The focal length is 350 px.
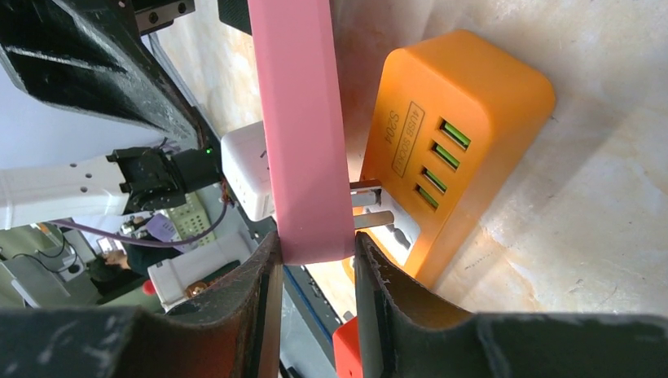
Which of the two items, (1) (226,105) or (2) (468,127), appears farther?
(1) (226,105)

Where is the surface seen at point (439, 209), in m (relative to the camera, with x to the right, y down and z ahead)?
(0.038, 0.007, 0.126)

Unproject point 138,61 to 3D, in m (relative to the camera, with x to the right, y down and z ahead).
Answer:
(-0.069, -0.045, 0.123)

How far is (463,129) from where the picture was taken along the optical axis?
0.103 m

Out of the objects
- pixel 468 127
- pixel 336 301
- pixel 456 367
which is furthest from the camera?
pixel 336 301

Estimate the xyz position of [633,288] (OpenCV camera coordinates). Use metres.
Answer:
(0.098, 0.033, 0.114)

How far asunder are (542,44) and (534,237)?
2.83 inches

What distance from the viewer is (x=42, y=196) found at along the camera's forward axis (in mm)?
380

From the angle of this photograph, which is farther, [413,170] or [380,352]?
[413,170]

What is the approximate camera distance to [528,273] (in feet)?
0.483

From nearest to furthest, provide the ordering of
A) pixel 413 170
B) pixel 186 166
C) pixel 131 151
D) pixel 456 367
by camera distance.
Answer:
pixel 456 367 < pixel 413 170 < pixel 131 151 < pixel 186 166

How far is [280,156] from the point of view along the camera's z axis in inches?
5.26

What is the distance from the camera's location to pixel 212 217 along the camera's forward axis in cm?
86.1

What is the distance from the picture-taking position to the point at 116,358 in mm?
35

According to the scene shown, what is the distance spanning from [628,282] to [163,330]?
13.9 centimetres

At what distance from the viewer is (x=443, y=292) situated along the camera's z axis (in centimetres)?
20.3

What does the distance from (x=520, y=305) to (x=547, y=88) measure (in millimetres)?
100

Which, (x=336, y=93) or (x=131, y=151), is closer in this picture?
(x=336, y=93)

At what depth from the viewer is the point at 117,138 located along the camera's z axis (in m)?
0.763

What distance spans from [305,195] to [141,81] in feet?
0.242

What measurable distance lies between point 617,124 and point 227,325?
0.379 ft

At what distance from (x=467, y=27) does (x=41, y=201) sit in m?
0.452

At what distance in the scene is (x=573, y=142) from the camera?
0.112 m
